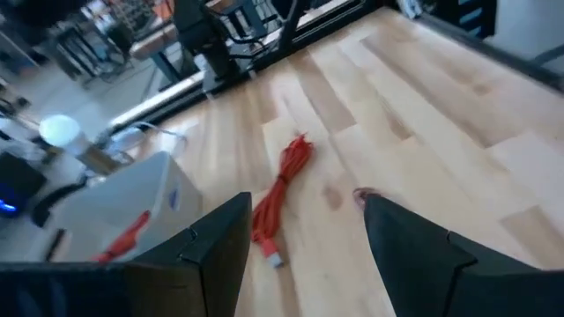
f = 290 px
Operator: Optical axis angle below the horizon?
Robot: Roughly 39°.
